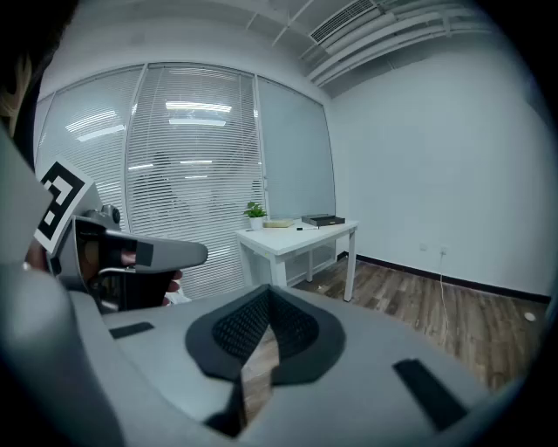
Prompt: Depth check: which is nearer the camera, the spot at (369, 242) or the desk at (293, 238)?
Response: the desk at (293, 238)

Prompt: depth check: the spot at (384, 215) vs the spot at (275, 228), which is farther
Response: the spot at (384, 215)

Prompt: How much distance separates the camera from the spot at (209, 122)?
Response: 835 mm

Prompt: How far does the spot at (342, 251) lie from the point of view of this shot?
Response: 1937 mm

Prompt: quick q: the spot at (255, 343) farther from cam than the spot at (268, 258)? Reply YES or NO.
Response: NO

